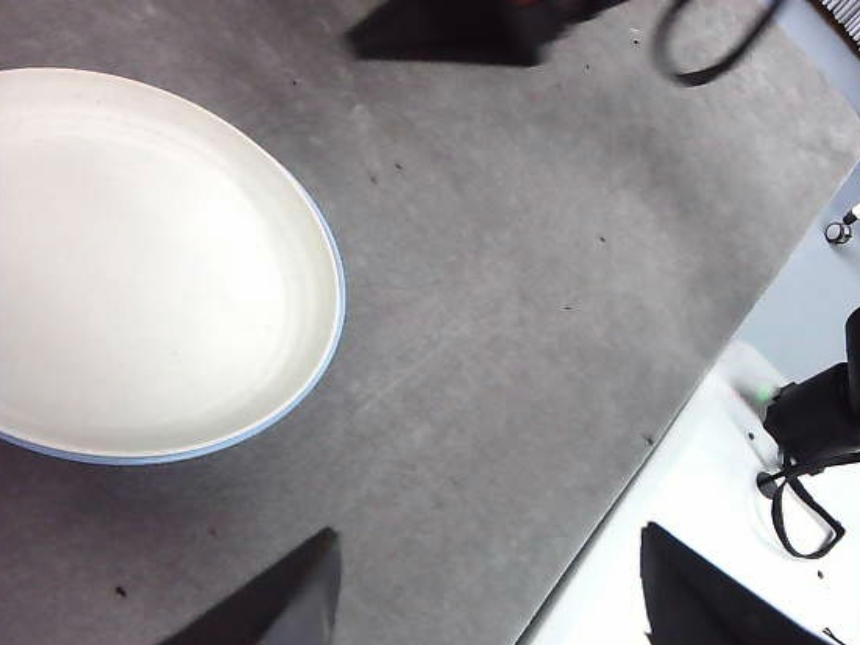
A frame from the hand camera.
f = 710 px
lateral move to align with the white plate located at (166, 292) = 149 mm left.
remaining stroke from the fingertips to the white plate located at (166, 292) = 211 mm.
